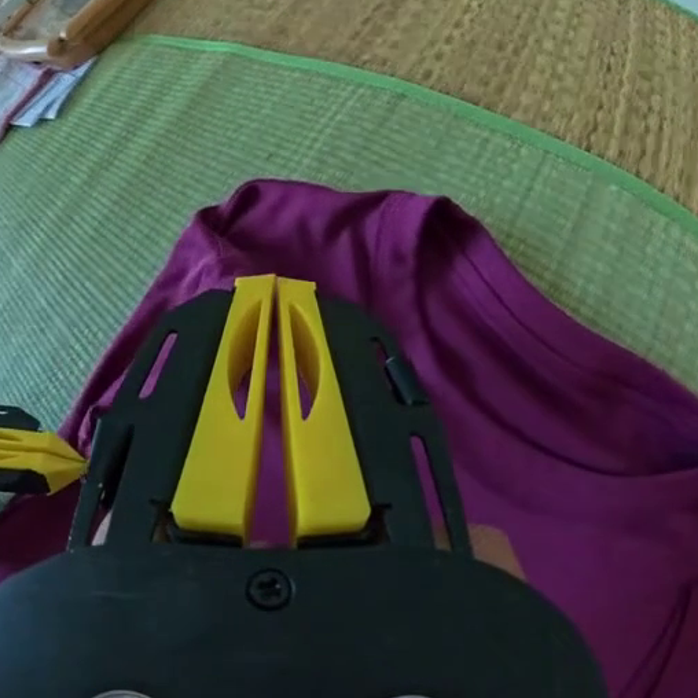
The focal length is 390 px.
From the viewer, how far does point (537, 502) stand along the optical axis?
260 millimetres

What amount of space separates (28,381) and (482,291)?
490 millimetres

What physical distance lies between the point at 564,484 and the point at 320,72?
1.476 ft

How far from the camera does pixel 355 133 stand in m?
0.335

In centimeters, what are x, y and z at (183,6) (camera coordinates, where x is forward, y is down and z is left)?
(43.6, -56.7, 25.1)

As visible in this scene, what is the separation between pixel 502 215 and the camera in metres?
0.302

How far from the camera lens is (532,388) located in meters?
0.268

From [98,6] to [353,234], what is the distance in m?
0.628

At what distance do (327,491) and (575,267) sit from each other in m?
0.300

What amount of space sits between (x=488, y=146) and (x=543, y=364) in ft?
0.644

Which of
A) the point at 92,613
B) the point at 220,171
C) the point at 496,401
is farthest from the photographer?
the point at 220,171

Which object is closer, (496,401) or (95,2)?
(496,401)

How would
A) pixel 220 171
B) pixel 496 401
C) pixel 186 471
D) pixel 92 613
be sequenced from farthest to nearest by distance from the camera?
pixel 220 171, pixel 496 401, pixel 186 471, pixel 92 613

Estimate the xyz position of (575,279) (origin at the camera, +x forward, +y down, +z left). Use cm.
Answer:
(28.5, -4.9, -18.4)

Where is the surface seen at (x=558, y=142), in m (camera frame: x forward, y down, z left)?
(0.301, -0.178, -0.202)

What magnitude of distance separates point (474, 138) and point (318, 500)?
35.1cm

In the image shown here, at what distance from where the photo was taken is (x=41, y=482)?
0.239 m

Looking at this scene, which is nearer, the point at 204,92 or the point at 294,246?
the point at 294,246

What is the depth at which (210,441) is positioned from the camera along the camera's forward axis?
0.071m

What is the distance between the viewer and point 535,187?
0.984 feet

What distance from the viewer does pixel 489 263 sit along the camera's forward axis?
0.909 ft

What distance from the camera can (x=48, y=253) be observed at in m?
0.386

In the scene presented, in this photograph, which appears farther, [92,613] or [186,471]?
[186,471]
